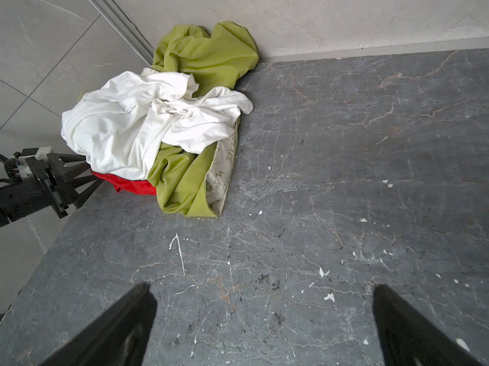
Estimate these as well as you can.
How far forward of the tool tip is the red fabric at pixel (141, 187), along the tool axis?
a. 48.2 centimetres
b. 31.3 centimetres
b
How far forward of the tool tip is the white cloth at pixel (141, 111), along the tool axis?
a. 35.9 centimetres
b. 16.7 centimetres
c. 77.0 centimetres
a
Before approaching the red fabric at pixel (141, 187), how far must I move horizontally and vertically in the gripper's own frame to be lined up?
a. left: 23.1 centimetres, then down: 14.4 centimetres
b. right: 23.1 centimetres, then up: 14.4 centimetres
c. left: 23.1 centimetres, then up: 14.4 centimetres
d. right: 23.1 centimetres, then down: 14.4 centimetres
a
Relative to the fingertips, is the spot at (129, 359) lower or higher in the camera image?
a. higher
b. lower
b
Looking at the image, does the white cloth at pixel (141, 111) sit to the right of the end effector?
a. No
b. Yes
a
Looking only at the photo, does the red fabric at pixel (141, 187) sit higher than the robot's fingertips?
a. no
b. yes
b
